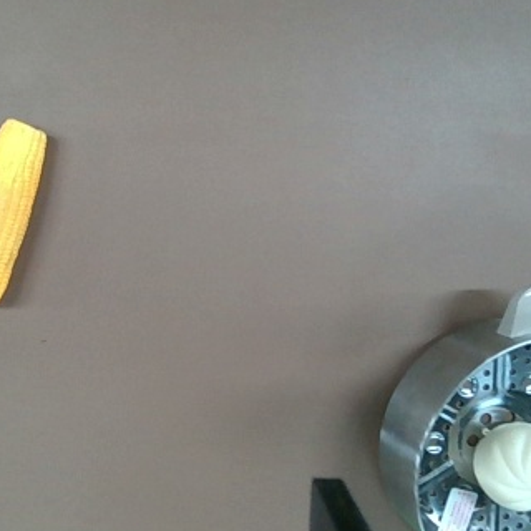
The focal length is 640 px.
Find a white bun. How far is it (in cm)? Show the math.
Pixel: (516, 465)
Edges: (520, 422), (520, 511)
Span in the image = 511 - 422 = 89 px
Actual span ≈ 7.9 cm
Depth = focal length × actual span / span in the image = 640 × 7.9 / 89 = 56.8 cm
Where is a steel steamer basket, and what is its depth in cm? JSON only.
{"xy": [415, 442], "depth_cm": 52.4}
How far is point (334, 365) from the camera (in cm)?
58.4
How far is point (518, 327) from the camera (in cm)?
52.2
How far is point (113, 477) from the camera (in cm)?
57.9
